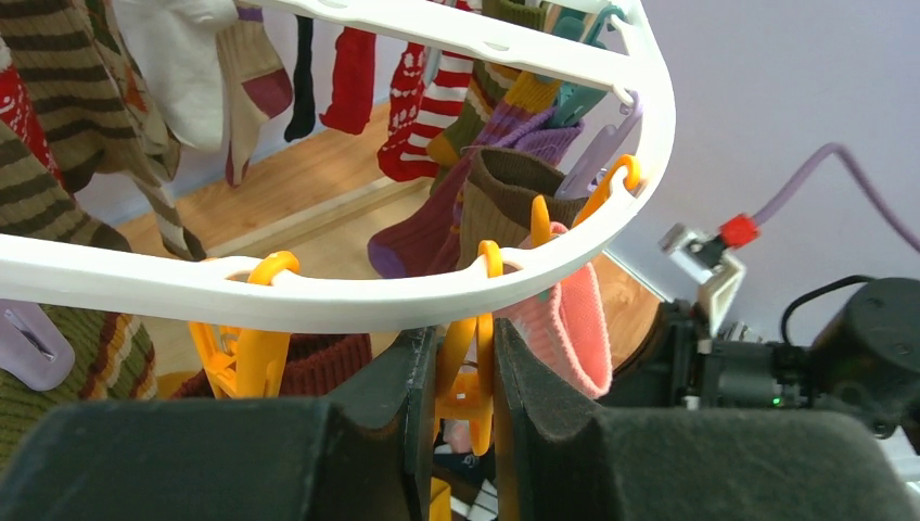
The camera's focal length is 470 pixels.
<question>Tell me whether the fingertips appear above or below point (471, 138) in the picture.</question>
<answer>Below.</answer>
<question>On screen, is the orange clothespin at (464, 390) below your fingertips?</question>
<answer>Yes.</answer>
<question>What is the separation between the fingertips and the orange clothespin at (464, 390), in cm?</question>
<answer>2.3 centimeters.</answer>
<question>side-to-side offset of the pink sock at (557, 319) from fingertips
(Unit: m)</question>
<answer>Right: 0.038 meters.</answer>
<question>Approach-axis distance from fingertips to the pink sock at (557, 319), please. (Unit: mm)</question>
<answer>31 millimeters.</answer>
